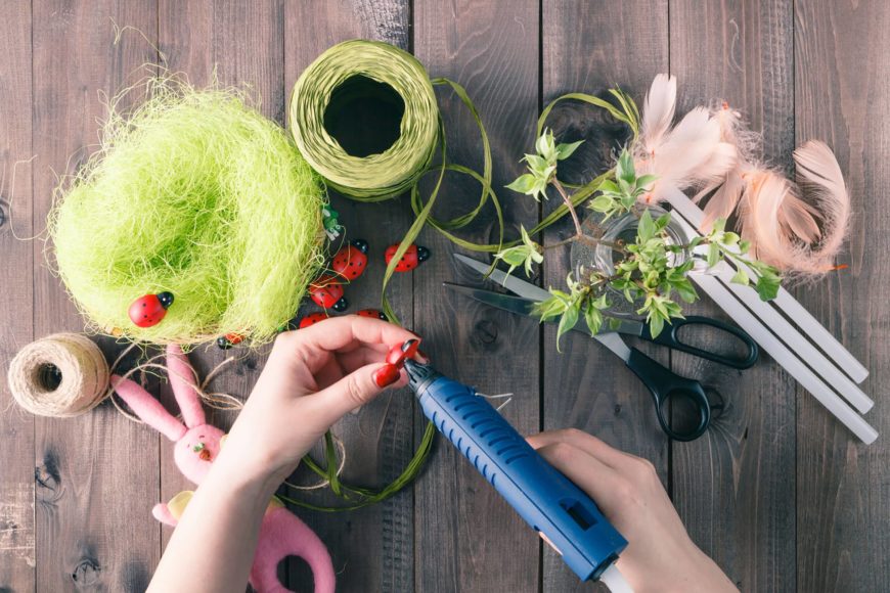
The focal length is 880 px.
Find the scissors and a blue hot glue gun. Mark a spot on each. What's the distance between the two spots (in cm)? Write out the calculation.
Scissors: at (629, 355), depth ≈ 62.6 cm
Blue hot glue gun: at (519, 473), depth ≈ 51.2 cm
Gap across the image ≈ 10.7 cm
Depth gap = 62.6 − 51.2 = 11.4 cm
Distance = √(gap across the image² + depth gap²) = √(10.7² + 11.4²) = 15.6 cm
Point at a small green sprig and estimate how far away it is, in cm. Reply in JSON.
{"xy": [640, 257], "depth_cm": 48.6}
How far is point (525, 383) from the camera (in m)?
0.645
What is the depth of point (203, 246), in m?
0.594
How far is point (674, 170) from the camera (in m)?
0.608
